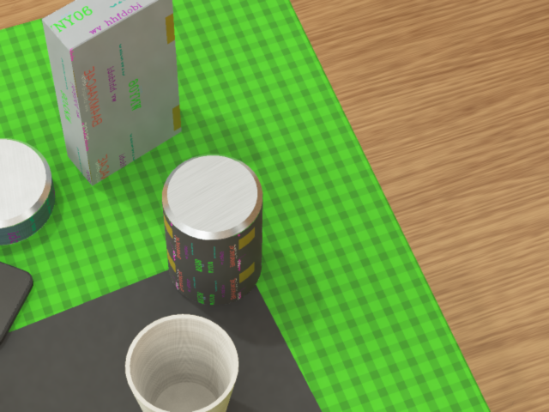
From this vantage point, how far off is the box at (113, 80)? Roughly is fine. 45 inches
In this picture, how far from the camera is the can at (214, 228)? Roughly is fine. 43 inches
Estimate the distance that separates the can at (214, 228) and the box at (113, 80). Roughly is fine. 6 inches
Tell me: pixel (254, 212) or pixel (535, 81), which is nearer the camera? pixel (254, 212)
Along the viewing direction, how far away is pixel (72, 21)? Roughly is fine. 43 inches
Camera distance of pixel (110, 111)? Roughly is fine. 46 inches
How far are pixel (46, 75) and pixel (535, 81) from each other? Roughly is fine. 40 inches
